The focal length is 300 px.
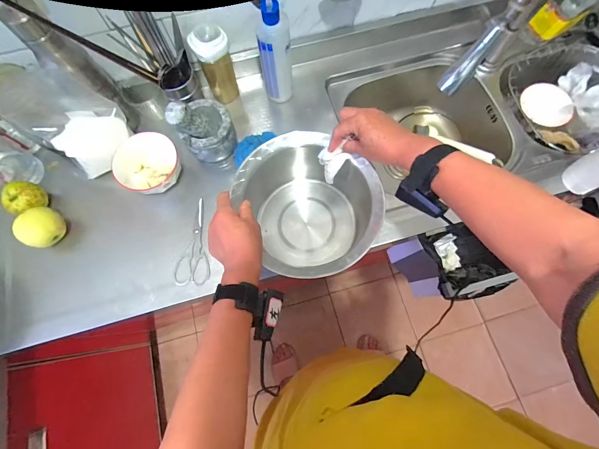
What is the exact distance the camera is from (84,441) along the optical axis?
744 mm

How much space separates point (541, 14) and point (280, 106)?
58.5 centimetres

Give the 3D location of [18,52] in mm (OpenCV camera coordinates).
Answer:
(-512, -313, 544)

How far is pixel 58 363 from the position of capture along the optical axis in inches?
28.21

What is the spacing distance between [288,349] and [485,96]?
1.06 meters

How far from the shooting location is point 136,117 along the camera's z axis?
66.9cm

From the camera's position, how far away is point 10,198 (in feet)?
1.83

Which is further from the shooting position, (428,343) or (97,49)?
(428,343)

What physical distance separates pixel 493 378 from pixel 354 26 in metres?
1.32

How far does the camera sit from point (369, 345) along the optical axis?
1200mm

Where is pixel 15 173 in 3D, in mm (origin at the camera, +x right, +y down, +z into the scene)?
(-585, -106, 616)

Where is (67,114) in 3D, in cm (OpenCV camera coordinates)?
(-43.9, -20.8, 56.5)

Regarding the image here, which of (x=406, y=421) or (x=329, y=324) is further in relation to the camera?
(x=329, y=324)

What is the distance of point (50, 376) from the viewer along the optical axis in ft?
2.24

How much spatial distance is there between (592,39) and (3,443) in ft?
4.89

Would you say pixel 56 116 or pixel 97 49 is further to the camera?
pixel 56 116

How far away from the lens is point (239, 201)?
49.0 cm

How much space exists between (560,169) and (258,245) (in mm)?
646

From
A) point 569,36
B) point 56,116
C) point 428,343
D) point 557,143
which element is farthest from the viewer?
point 428,343

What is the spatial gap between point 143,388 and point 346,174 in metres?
0.99

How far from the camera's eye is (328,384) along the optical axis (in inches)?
18.36

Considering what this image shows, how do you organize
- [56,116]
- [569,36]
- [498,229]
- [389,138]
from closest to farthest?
1. [498,229]
2. [389,138]
3. [56,116]
4. [569,36]

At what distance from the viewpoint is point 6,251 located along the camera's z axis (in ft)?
1.94
